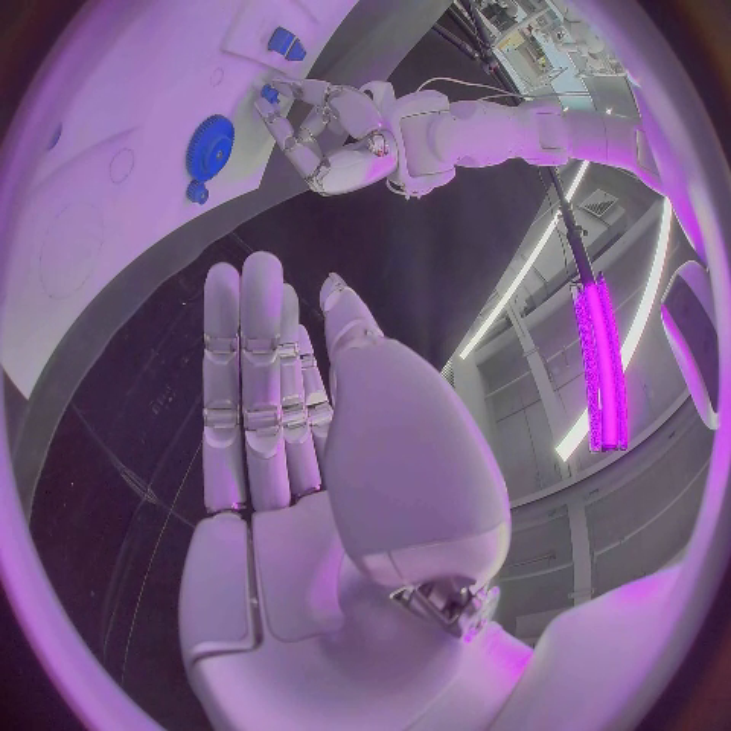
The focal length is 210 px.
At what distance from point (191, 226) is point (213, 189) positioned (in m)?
0.048

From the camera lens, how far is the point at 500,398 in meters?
2.411

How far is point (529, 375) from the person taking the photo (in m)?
2.081

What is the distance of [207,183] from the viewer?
0.172 meters

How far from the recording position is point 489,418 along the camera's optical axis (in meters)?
2.381

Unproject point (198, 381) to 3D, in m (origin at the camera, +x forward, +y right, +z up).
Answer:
(0.584, -0.551, -0.047)

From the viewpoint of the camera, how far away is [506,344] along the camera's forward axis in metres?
2.512

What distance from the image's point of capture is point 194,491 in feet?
1.643

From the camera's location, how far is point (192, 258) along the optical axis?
0.229m

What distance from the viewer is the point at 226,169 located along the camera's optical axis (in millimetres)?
185

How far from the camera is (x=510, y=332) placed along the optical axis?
7.912 feet

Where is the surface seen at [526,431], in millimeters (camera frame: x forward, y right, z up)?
(1917, 1999, -640)

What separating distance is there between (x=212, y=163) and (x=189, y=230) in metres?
0.087

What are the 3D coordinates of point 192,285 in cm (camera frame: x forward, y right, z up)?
(61.0, -63.0, 24.2)
